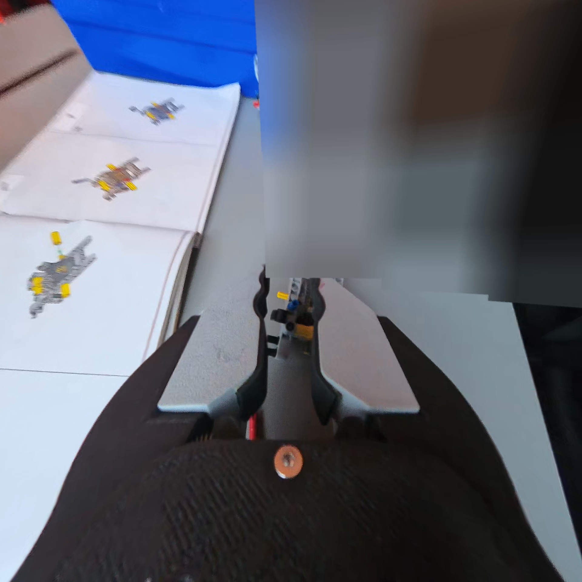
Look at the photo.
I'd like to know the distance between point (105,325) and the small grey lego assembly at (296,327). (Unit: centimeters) 12.5
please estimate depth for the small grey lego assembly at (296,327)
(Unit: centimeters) 15.3
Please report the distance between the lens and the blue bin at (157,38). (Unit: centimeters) 29.8
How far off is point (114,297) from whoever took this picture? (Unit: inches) 6.6
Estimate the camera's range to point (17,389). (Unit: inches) 5.6
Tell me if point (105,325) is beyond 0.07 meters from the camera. yes
